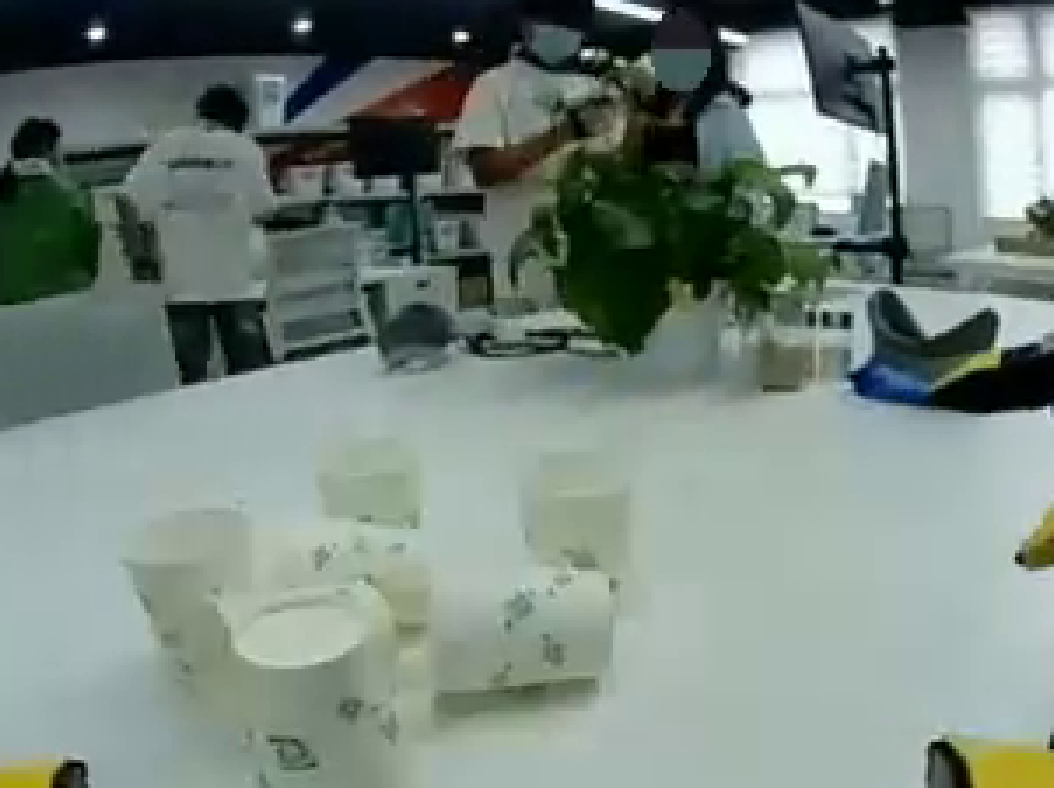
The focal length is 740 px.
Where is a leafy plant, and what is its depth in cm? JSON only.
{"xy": [639, 232], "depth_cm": 82.9}
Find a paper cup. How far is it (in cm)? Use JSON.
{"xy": [313, 653], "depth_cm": 24.8}
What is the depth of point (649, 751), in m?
0.300
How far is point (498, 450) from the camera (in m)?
0.735
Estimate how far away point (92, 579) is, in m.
0.490
